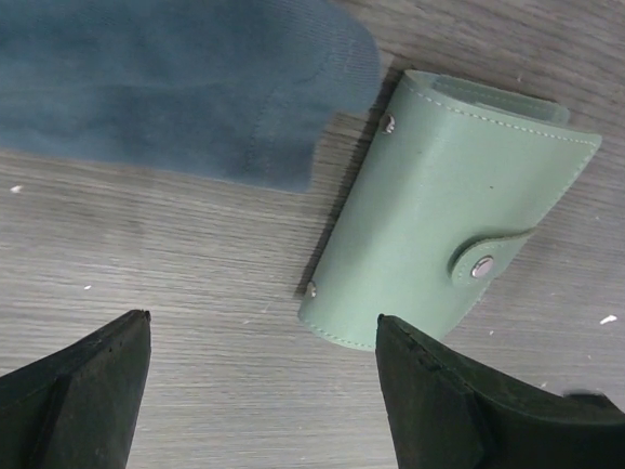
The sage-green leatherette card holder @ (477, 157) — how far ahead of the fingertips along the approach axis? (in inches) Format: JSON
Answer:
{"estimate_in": 1.4}
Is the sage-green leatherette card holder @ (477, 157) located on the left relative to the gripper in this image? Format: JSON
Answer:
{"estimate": false}
